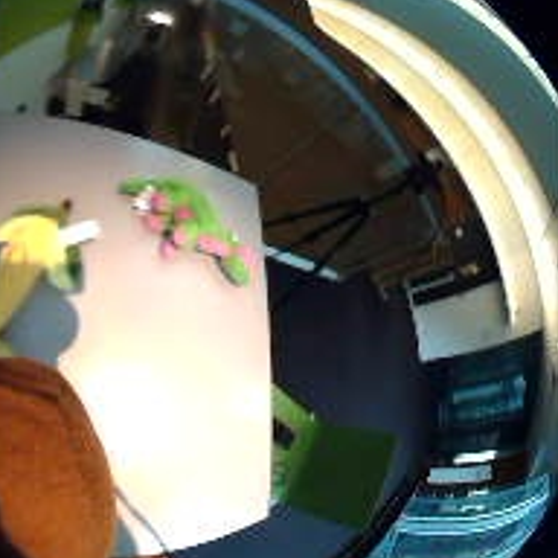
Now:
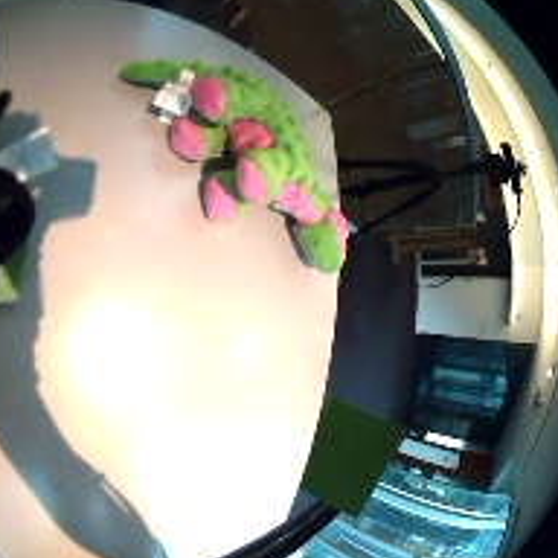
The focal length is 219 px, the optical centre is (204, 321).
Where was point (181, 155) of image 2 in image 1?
[150, 230]
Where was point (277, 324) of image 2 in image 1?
[214, 319]
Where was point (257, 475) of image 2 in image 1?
[216, 434]
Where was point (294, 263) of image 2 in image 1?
[224, 284]
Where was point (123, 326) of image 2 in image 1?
[121, 310]
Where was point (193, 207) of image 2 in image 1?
[157, 257]
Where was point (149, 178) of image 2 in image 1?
[134, 244]
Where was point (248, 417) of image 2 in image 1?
[199, 377]
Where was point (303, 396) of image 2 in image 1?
[248, 374]
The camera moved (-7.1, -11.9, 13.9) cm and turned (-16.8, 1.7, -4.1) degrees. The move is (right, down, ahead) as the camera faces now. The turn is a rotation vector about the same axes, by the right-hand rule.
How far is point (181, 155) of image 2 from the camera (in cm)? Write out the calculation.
Same point in image 1: (150, 230)
Lens distortion: too large to triangulate
Depth by eye ≈ 15.9 cm
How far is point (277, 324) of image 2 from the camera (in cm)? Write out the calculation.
Same point in image 1: (214, 319)
Lens distortion: small
Without the rotation = (214, 319) rotated by (16.8, -1.7, 4.1) degrees = (210, 253)
Disparity in y = 253 − 324 = -71 px
Pixels from centre = 253 − 321 = -68 px
Depth = (focal length × move down − pixels from centre × move ahead) ÷ disparity = (219 × (-11.9) − (-68) × 13.9) ÷ (-71) = (-2606.1 − (-945.2)) ÷ (-71) = -1660.9 ÷ (-71) = 23.4 cm
